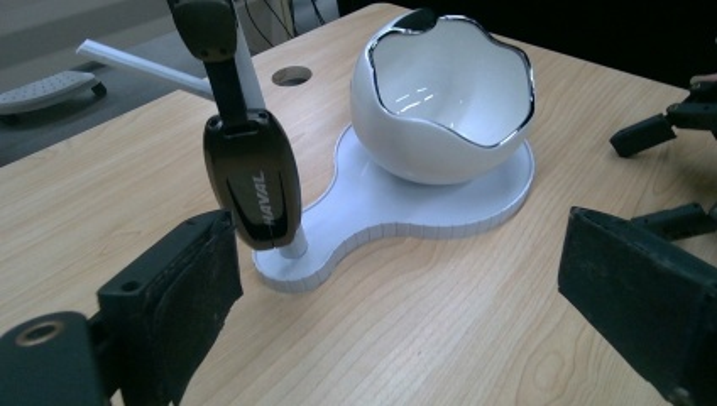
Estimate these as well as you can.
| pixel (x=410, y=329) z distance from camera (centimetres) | 22.5 |
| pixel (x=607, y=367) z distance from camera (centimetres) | 20.3 |
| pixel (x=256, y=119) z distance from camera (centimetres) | 15.6 |
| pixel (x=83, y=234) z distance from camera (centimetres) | 29.4 |
